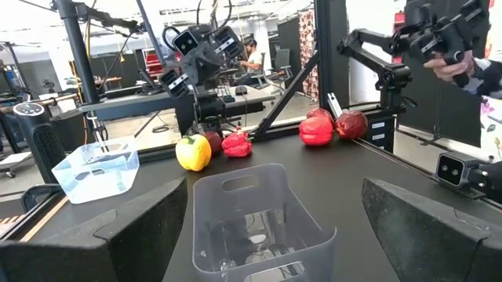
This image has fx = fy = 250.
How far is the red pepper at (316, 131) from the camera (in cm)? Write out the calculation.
Real size ≈ 8.3 cm
Edges: (300, 131), (332, 131)
Size in pixels = 332 - 300 = 32 px
Depth = focal length × real size / size in pixels = 250 × 8.3 / 32 = 64.8 cm
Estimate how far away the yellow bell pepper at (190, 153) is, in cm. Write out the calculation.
Real size ≈ 8.1 cm
Edges: (177, 156), (211, 150)
Size in pixels = √((211 - 177)² + (156 - 150)²) = 35 px
Depth = focal length × real size / size in pixels = 250 × 8.1 / 35 = 57.9 cm
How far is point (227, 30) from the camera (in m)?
0.525
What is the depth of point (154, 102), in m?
1.048
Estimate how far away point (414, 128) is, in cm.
309.9
